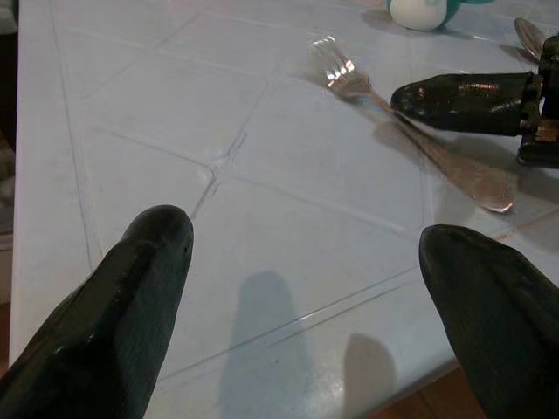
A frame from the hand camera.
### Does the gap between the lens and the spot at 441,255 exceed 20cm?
No

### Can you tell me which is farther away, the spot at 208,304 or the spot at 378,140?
The spot at 378,140

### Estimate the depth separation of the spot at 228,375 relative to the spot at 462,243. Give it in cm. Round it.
~4cm

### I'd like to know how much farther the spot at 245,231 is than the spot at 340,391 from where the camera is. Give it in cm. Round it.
~4cm

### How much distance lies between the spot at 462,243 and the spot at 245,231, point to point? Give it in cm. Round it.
~10cm

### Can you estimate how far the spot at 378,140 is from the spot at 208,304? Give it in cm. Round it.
~15cm

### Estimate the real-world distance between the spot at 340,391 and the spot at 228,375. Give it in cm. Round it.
~4cm

